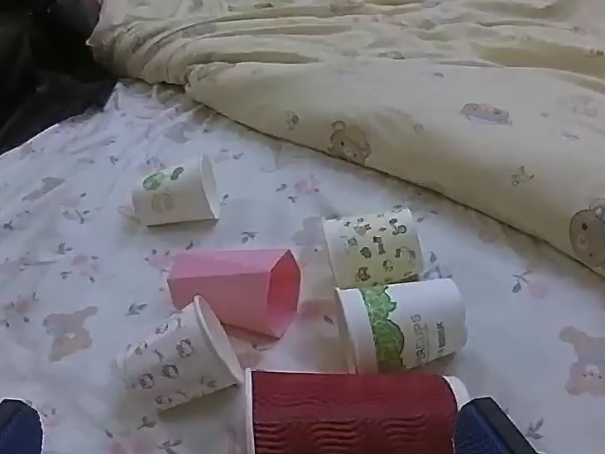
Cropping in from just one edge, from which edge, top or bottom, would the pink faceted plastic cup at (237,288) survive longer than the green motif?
top
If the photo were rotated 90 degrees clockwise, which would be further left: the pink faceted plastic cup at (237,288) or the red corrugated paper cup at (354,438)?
the red corrugated paper cup
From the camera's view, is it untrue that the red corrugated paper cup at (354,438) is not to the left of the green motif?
no
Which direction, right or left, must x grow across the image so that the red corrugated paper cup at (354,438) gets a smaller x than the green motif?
left
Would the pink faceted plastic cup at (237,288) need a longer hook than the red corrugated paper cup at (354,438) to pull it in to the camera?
yes
